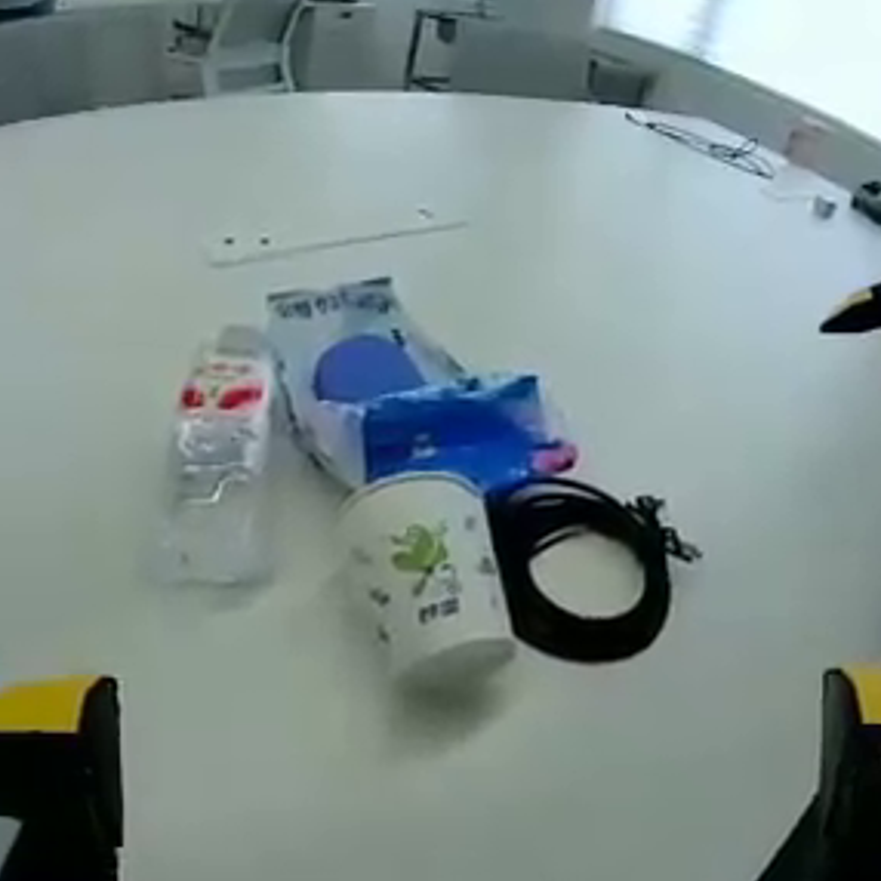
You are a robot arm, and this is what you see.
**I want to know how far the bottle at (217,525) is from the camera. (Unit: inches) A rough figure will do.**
11 inches

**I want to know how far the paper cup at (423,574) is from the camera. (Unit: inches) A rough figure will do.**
10 inches

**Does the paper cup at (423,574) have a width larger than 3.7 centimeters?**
Yes

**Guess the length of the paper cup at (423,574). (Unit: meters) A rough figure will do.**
0.09 meters

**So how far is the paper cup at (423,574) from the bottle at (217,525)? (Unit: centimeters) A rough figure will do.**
10 centimeters

